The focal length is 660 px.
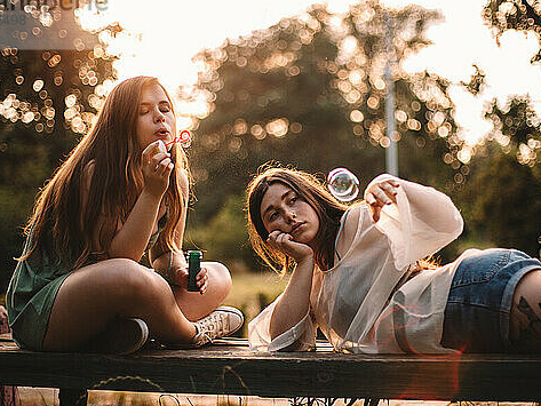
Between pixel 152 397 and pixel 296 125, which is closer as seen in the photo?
pixel 152 397

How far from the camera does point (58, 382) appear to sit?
214 cm

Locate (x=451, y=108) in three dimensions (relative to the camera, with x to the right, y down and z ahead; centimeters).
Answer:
(594, -312, 2157)

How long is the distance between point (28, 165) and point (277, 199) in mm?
5976

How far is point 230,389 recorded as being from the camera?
1978 mm

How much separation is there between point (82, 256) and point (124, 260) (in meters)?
0.17

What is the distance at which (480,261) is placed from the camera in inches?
80.4

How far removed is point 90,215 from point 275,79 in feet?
92.5

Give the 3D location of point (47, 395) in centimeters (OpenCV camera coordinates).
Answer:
(-148, 127, 443)

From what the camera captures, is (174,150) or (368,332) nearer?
(368,332)

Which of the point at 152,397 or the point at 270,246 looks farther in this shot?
the point at 152,397

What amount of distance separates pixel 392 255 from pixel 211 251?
1809 centimetres

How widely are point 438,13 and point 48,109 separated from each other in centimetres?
1841

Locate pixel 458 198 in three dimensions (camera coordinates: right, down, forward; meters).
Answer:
(4.11, -0.10, 14.39)

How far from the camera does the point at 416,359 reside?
1858 mm

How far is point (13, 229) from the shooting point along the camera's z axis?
24.5 feet

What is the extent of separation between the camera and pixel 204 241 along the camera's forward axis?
65.3ft

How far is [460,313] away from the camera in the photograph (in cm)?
200

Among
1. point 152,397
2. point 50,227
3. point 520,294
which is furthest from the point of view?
point 152,397

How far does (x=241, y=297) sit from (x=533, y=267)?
9.53 m

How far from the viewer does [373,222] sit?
2.22 meters

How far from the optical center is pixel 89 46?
7673 mm

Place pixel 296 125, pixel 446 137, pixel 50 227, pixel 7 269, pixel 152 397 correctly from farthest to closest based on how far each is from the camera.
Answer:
pixel 296 125, pixel 446 137, pixel 7 269, pixel 152 397, pixel 50 227
